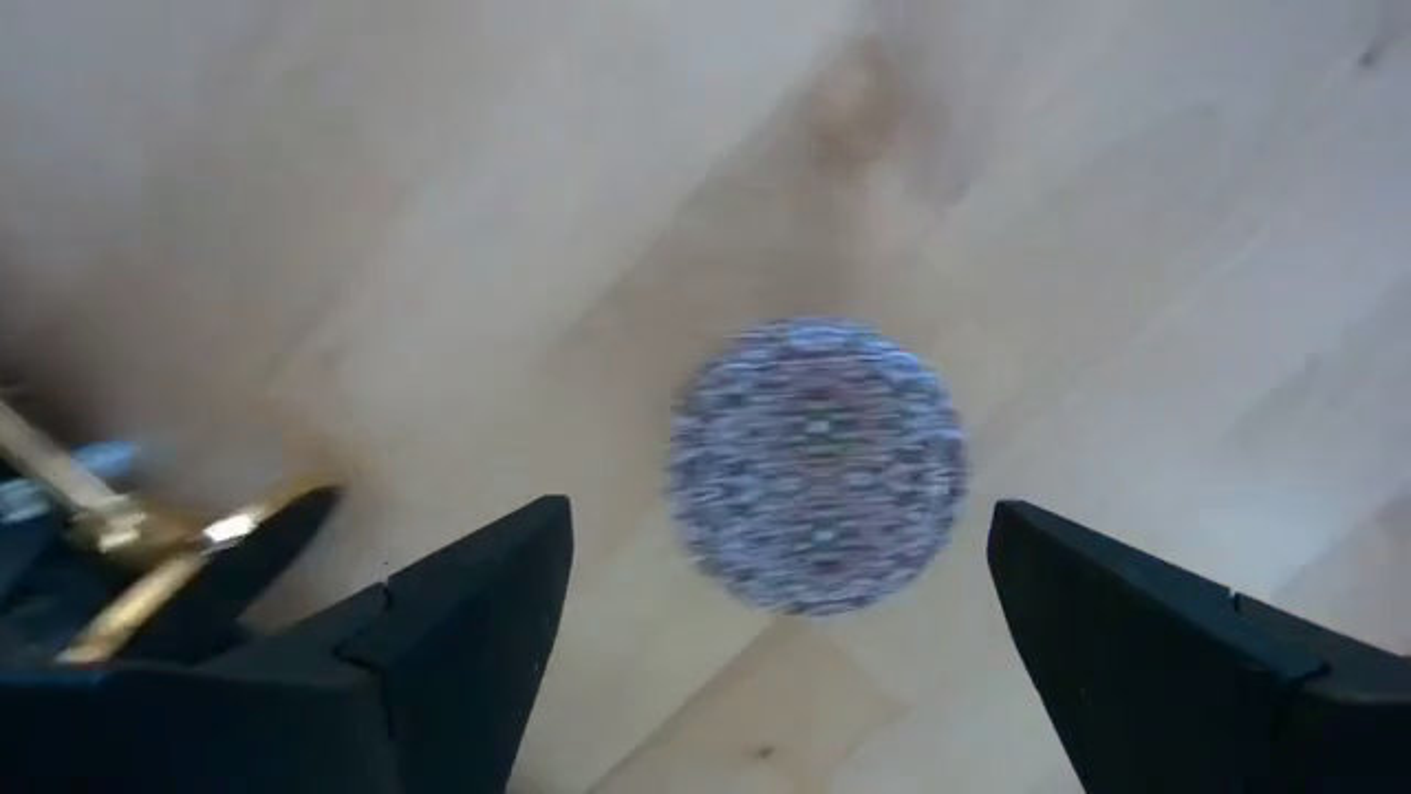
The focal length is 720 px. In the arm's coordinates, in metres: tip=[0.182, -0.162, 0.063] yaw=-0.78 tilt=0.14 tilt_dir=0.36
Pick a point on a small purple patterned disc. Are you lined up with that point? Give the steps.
Small purple patterned disc: pixel (816, 428)
Where the gripper would land: (752, 460)
Gap right in the picture: about 0.013 m
Gap up in the picture: about 0.006 m
Picture right, in the arm's axes = (cos(yaw), sin(yaw)) = (cos(-0.78), sin(-0.78)) = (0.711, -0.703)
Picture up, in the arm's axes = (-sin(yaw), cos(yaw)) = (0.703, 0.711)
Move = gap right * picture right + gap up * picture up = 0.013 * (0.711, -0.703) + 0.006 * (0.703, 0.711) = (0.013, -0.005) m
Goal = tip + move = (0.182, -0.162) + (0.013, -0.005) = (0.195, -0.167) m
Distance to move = sqrt(0.013^2 + (-0.005)^2) = 0.014 m
Lined up (within 0.02 m)? 0.014 < 0.02, so yes
